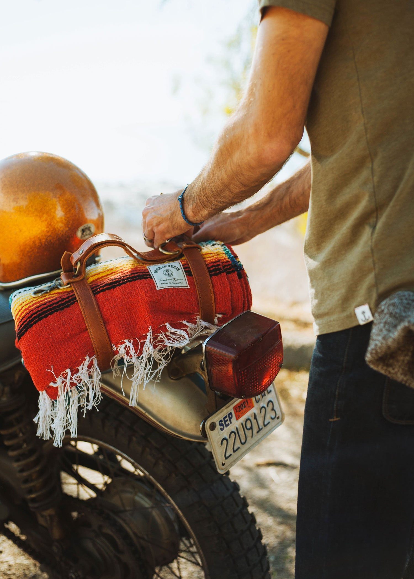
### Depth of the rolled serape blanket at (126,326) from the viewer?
Approximately 128 cm

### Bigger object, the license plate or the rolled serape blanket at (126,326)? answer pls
The rolled serape blanket

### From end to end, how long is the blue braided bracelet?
Approximately 6 cm

